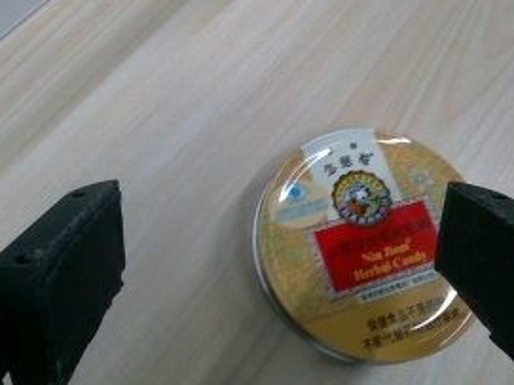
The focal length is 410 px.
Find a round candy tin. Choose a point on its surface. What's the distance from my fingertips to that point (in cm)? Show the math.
Where the fingertips would meet: at (279, 205), depth ~ 11.4 cm
Round candy tin: at (357, 289), depth ~ 11.5 cm
Ahead = object depth - fingertip depth = 11.5 - 11.4 = 0.1 cm
Right of the fingertips ~ 2.2 cm
Down from the fingertips ~ 2.3 cm
Distance = sqrt(ahead**2 + right**2 + down**2) = sqrt(0.1**2 + 2.2**2 + 2.3**2) = 3.2 cm
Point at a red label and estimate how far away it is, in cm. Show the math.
Pixel: (368, 255)
Edge pixels: (373, 226), (388, 277)
Apparent span = sqrt((388 - 373)**2 + (277 - 226)**2) = 53 px
True span ~ 1.5 cm
Distance = focal length * true span / apparent span = 410 * 1.5 / 53 = 11.6 cm
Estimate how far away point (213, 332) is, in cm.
13.3
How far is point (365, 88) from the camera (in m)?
0.167
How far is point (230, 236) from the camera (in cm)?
14.4
